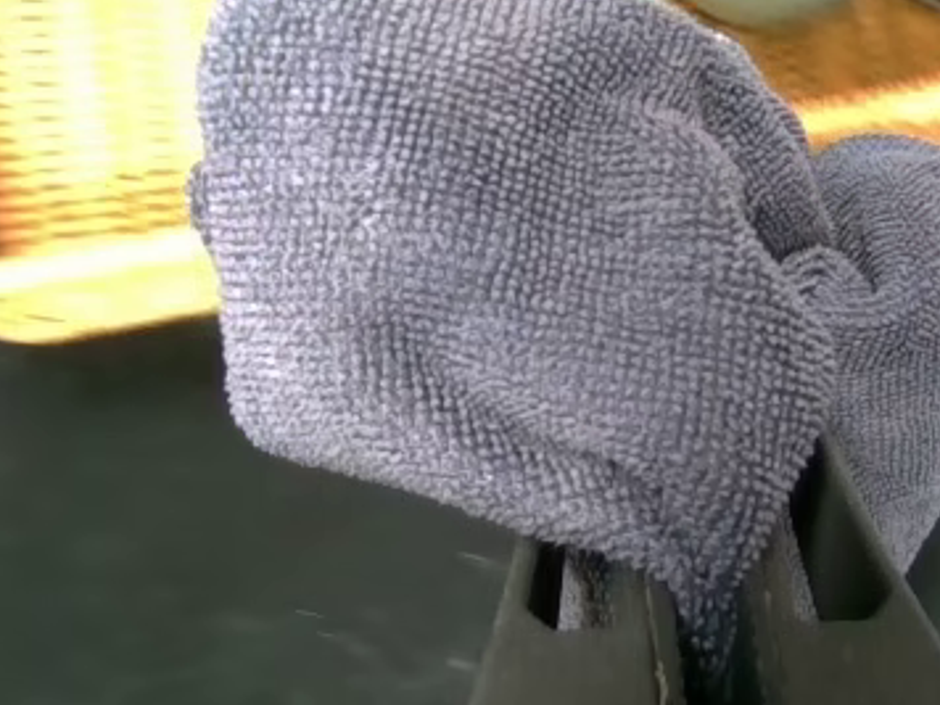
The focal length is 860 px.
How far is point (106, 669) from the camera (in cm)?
25.4
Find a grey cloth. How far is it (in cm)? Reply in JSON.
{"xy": [569, 299], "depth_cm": 8.0}
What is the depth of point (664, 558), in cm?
8.2
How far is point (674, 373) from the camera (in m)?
0.08
